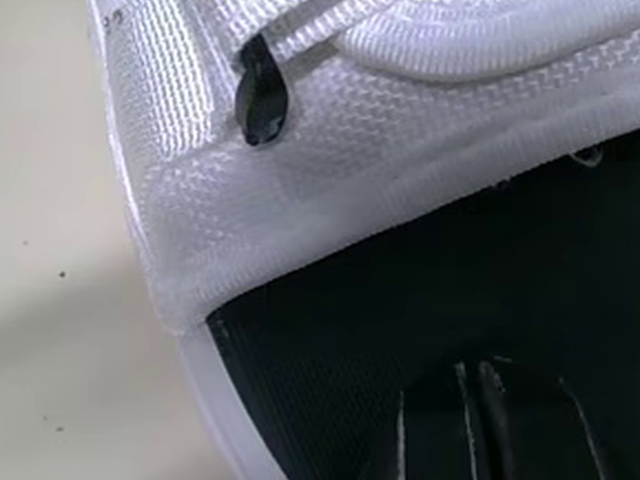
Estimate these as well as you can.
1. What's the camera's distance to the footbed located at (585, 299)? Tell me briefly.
Depth: 10.4 cm.
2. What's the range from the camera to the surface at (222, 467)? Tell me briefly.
Depth: 10.6 cm.
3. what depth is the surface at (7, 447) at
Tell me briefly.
Roughly 11.1 cm.
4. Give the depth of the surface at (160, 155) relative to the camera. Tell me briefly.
I'd say 9.9 cm.
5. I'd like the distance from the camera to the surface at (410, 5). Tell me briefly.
Roughly 9.0 cm from the viewpoint.
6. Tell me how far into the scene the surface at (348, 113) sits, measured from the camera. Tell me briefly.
Somewhere near 9.2 cm.
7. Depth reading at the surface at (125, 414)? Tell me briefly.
Maybe 11.1 cm.
